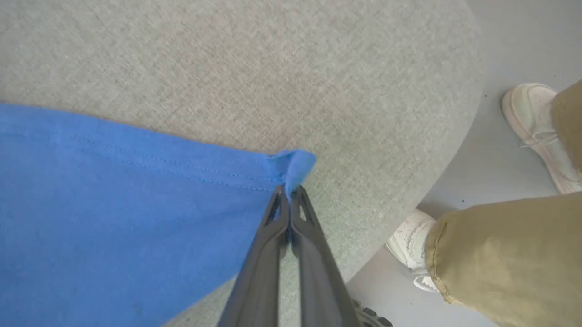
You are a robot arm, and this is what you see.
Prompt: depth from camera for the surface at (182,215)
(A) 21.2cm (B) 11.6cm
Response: B

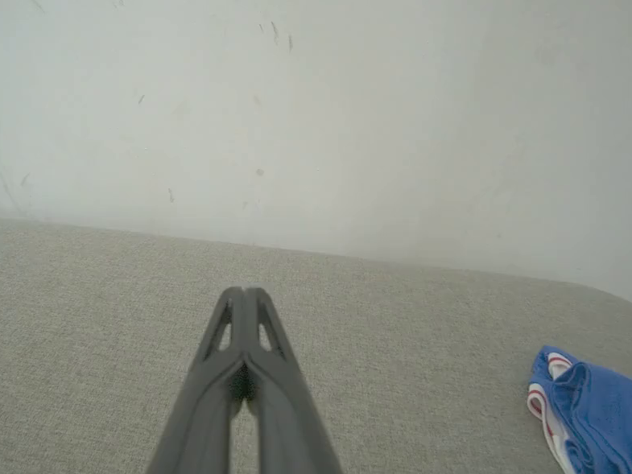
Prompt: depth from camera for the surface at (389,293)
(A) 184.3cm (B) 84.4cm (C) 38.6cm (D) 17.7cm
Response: C

